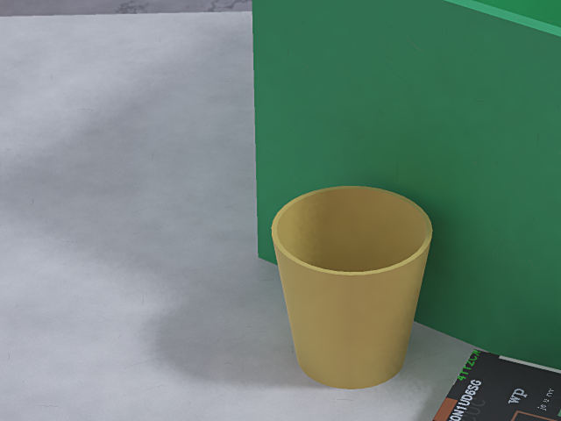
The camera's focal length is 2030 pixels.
Operator: So how far is the spot at pixel <521, 128> from the cup at <351, 308> (inches)? Just the number.
Robot: 5.4
Operator: the depth at the cup at <351, 308> (inches)? Just the number.
Robot: 44.3
Operator: What is the distance between the camera and the spot at pixel <35, 261> (inches)? Just the number.
Robot: 50.5
Operator: What is the distance between the camera and the spot at pixel <150, 338> (inches)? Just the number.
Robot: 47.7
Operator: Distance of the spot at pixel <291, 180> from the lens (inches)? Just the number.
Robot: 48.5
